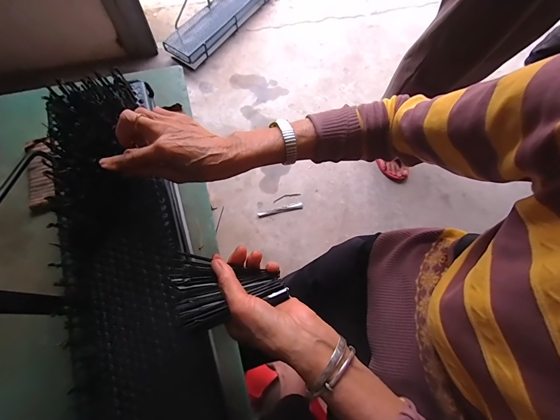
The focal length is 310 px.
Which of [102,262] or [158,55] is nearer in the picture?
[102,262]

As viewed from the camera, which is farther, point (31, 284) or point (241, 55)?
point (241, 55)

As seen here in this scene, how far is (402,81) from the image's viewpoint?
94.8 centimetres

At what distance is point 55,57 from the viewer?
1.236m

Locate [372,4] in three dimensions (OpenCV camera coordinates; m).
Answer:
(0.471, -1.050, 1.564)

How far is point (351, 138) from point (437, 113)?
0.361 feet

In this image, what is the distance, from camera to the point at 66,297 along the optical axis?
0.352 metres

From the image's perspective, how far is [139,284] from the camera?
374mm

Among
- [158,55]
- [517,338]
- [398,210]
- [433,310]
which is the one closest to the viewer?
[517,338]

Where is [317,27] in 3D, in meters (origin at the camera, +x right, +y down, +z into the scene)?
(0.188, -0.915, 1.529)

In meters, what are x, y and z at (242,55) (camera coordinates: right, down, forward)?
(-0.173, -0.717, 1.422)

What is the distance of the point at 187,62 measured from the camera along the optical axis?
4.252 feet

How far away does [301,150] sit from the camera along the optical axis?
0.391m

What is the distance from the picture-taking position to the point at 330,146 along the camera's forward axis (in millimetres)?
396

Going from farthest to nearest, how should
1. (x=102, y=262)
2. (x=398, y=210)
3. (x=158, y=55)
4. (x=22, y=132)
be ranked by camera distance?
(x=158, y=55) → (x=398, y=210) → (x=22, y=132) → (x=102, y=262)

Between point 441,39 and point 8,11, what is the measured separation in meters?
1.426

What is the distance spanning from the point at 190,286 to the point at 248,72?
1.273 meters

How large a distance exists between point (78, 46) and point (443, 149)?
1.473 meters

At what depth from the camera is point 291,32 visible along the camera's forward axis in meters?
1.477

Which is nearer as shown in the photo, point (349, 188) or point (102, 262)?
point (102, 262)

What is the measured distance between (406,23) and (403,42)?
13.8 centimetres

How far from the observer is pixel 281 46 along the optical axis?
4.720ft

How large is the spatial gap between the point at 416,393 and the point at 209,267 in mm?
285
